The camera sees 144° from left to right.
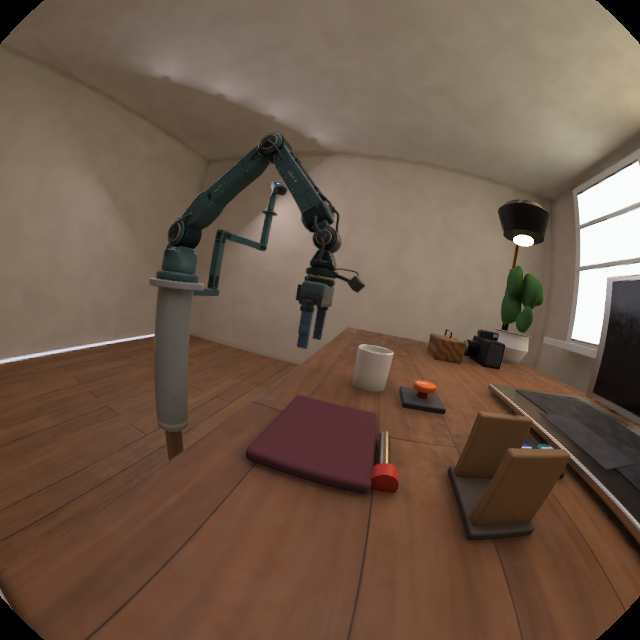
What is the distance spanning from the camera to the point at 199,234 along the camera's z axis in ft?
2.227

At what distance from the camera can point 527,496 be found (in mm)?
149

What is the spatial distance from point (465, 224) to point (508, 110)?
1.515m

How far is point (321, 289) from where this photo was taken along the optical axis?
0.494 meters

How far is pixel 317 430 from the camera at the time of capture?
0.336 m

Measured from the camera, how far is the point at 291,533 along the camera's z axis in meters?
0.169

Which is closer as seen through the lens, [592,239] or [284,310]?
[592,239]

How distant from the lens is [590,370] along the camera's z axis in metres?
1.404

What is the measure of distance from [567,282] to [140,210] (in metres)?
5.241

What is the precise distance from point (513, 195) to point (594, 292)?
1.672 meters

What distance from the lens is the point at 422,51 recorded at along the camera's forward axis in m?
0.953

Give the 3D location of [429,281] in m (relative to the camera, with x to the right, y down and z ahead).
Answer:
(1.261, -0.443, 2.729)

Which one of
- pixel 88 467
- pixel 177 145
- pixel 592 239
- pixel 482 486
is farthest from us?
pixel 177 145

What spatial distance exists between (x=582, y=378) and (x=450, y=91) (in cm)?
288.1

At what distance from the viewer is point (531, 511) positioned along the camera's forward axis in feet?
0.480

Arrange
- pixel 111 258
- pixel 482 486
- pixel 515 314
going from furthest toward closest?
pixel 111 258 > pixel 515 314 > pixel 482 486

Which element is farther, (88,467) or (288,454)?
(88,467)

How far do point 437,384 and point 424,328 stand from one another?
7.422ft

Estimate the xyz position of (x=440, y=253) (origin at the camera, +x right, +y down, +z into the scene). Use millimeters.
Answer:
(1402, -774, 2671)

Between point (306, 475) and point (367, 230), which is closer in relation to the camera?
point (306, 475)

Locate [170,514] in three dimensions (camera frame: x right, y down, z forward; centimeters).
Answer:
(-13.3, 17.3, 15.2)

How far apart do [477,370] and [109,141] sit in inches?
148.60

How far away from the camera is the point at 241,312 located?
130.35 inches
